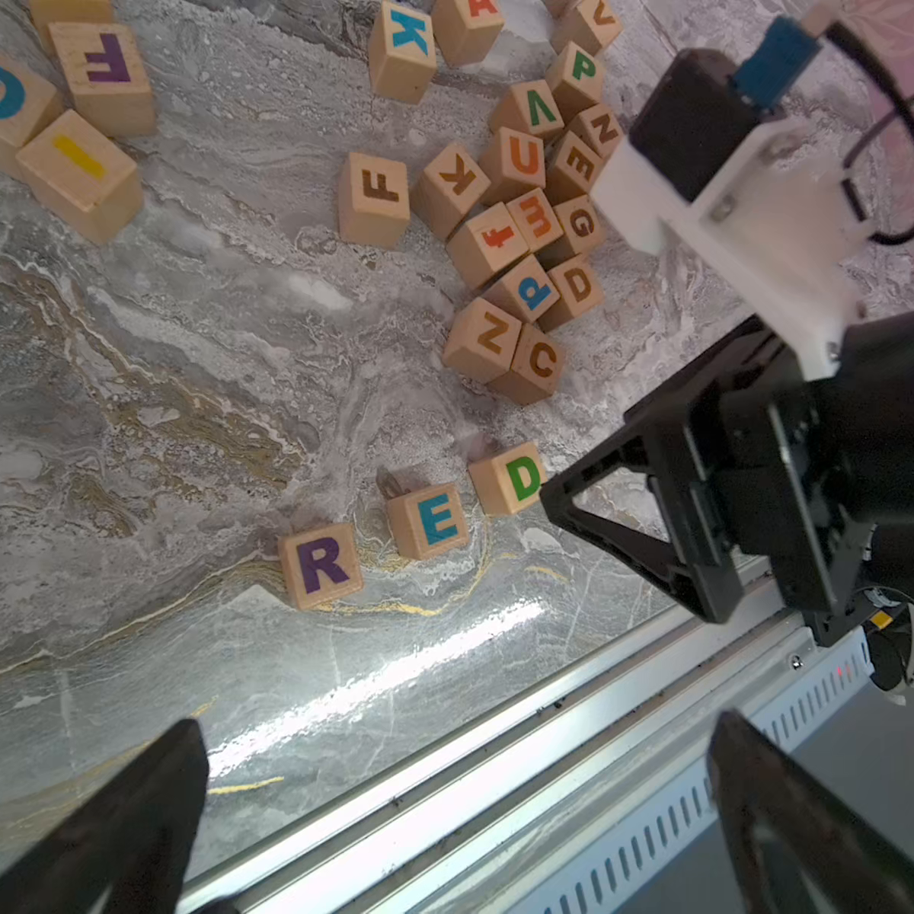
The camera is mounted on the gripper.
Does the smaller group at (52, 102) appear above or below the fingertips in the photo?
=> above
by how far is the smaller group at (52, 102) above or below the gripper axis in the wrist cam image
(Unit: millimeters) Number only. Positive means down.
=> -111
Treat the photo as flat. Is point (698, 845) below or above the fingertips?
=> below
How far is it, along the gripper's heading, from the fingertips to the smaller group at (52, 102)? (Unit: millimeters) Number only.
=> 176
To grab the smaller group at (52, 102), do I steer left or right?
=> left
